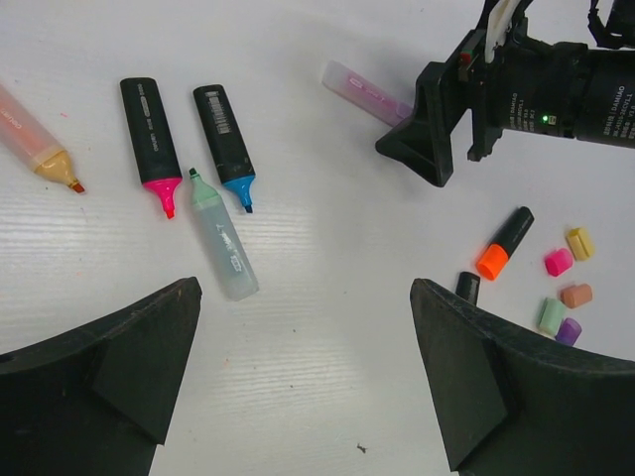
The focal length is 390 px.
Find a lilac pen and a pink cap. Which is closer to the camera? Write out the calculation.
Lilac pen: pixel (340, 79), depth ≈ 34.0 cm
Pink cap: pixel (559, 262), depth ≈ 46.3 cm
Comparison: 34.0 < 46.3
Closer: lilac pen
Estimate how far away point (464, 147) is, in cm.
41.9
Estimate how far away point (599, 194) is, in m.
0.534
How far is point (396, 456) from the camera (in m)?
0.358
